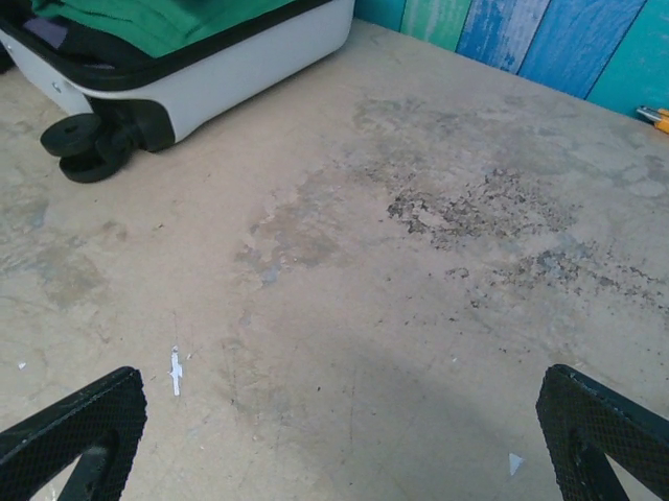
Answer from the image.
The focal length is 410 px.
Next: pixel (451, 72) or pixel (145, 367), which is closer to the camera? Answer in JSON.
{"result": "pixel (145, 367)"}

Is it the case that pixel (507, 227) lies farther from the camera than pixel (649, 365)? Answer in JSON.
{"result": true}

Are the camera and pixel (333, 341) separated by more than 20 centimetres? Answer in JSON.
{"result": true}

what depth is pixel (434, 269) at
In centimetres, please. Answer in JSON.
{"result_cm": 36.1}

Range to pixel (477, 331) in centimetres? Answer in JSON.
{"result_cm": 32.7}

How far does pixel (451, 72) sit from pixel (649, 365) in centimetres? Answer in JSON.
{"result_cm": 41.7}

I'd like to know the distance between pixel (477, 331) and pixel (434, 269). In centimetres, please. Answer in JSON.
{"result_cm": 6.4}

